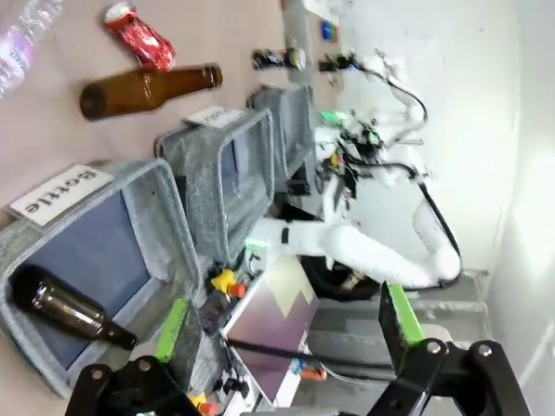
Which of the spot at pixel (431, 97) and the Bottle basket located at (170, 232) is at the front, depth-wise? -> The Bottle basket located at (170, 232) is in front.
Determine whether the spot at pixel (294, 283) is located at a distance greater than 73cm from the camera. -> yes
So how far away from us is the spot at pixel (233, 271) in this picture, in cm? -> Somewhere near 105.3cm.
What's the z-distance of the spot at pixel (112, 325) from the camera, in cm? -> Somewhere near 37.9cm.
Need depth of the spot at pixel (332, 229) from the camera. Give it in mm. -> The camera is 1050mm from the spot at pixel (332, 229).
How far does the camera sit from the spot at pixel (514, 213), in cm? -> I'd estimate 293.7cm.
